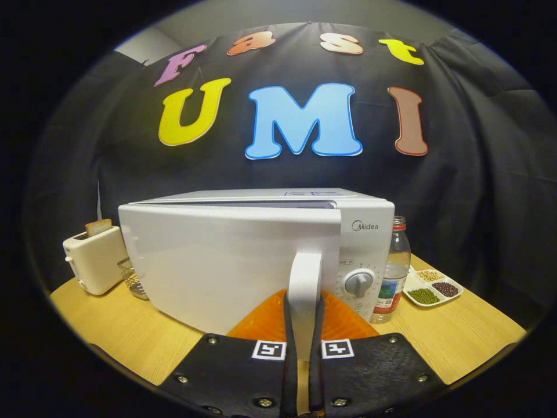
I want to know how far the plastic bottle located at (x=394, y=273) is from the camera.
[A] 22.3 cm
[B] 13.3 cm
A
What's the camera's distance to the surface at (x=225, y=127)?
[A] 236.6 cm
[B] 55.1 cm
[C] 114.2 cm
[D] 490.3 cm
B
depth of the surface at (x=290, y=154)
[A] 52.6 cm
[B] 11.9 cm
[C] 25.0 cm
A
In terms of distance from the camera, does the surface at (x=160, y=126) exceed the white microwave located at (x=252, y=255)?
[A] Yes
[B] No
A
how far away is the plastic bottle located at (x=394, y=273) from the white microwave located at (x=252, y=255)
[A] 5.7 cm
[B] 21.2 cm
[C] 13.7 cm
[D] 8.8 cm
B
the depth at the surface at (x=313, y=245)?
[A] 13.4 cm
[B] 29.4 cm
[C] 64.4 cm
A
